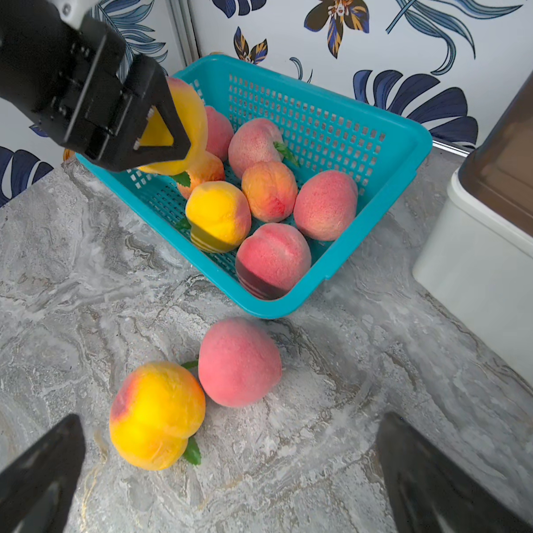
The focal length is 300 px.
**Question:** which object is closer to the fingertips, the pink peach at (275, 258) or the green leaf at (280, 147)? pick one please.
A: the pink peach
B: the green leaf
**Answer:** A

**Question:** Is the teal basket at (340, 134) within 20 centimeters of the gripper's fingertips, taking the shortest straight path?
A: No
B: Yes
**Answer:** A

